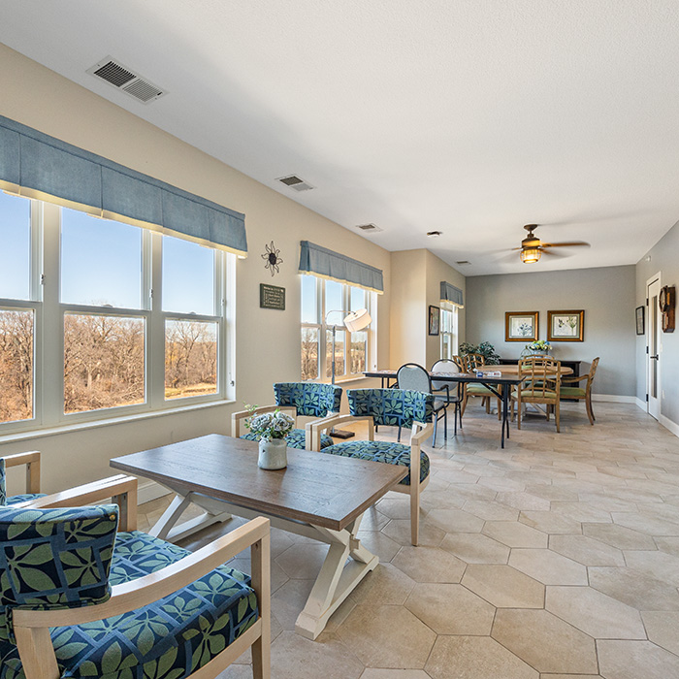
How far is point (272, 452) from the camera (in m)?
2.061
